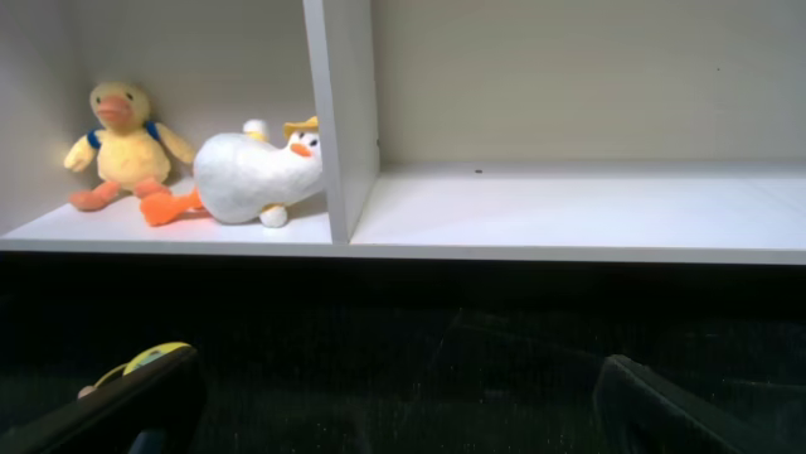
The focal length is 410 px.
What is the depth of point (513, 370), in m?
0.322
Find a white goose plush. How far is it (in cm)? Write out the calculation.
Pixel: (258, 175)
Edges: (229, 134), (233, 222)
Size in pixels = √((233 − 229)² + (222 − 134)²) = 88 px
True size ≈ 7.3 cm
Distance from the camera = focal length × true size ÷ size in pixels = 410 × 7.3 ÷ 88 = 34.0 cm
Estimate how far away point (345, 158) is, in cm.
32.7
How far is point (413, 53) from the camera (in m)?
0.429
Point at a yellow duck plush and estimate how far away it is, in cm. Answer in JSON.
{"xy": [120, 143], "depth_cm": 39.5}
